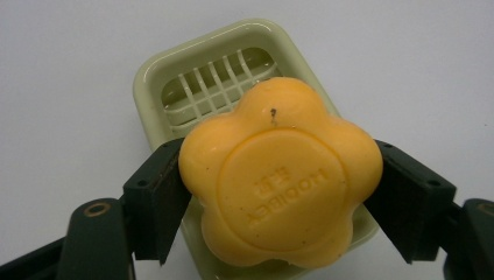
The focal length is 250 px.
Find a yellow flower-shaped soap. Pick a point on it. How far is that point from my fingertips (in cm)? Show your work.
Where the fingertips would meet: at (268, 156), depth ≈ 11.4 cm
Yellow flower-shaped soap: at (280, 163), depth ≈ 6.6 cm
Ahead = object depth − fingertip depth = 6.6 − 11.4 = -4.8 cm
Right of the fingertips ≈ -0.1 cm
Down from the fingertips ≈ -0.1 cm
Distance = √(ahead² + right² + down²) = √((-4.8)² + (-0.1)² + (-0.1)²) = 4.8 cm
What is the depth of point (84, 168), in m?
0.14
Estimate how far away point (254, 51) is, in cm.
14.3
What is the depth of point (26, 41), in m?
0.17
